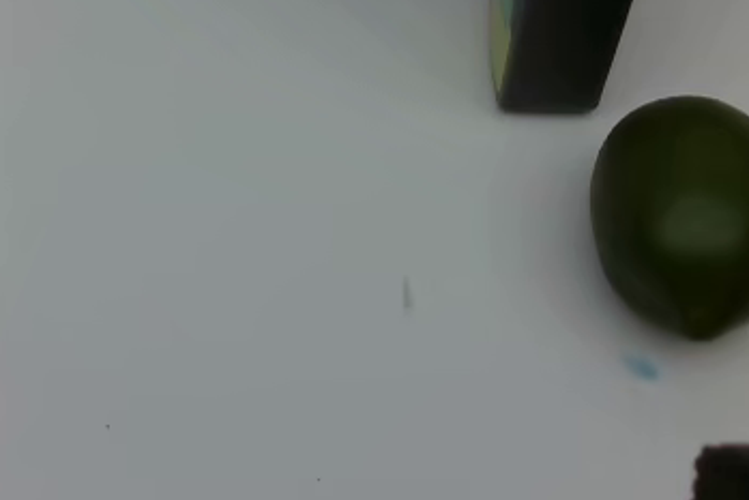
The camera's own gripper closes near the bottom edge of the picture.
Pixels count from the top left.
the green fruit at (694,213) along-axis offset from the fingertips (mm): 232
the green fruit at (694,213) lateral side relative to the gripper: right
